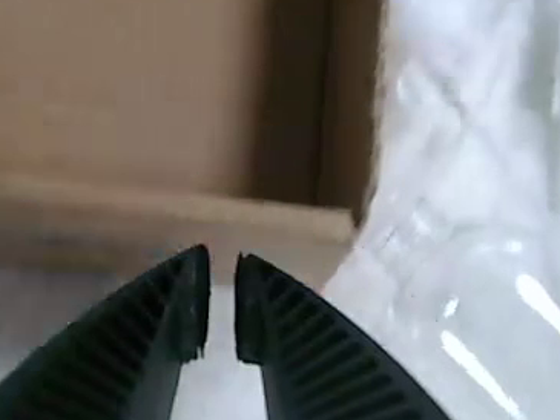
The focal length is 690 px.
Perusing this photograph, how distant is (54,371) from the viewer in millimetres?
102

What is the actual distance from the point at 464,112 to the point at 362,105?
66mm

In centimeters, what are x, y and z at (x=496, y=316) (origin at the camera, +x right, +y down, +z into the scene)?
(5.7, 2.8, 18.6)

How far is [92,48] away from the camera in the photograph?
0.198 m

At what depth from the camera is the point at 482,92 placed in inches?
8.25

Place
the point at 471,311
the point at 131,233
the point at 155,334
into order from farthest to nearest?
1. the point at 471,311
2. the point at 131,233
3. the point at 155,334

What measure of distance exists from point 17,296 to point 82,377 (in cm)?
8.6

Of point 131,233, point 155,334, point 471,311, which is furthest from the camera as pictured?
point 471,311

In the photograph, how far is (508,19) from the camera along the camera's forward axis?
219mm

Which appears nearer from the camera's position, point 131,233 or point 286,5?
point 131,233

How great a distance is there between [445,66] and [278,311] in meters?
0.120

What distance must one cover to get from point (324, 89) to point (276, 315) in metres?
0.095

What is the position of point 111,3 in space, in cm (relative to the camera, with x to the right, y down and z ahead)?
(-5.0, -6.2, 20.4)

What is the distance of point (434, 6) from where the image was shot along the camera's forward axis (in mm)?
221

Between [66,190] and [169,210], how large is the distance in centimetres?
2.0

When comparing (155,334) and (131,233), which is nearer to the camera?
(155,334)

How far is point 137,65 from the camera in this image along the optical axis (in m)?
0.197

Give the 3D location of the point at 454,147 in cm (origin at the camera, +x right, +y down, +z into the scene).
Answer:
(5.0, -1.8, 20.1)

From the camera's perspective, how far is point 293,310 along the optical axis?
0.402ft

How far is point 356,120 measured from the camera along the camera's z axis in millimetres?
156

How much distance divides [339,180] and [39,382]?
0.284 ft

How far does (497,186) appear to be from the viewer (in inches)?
7.80
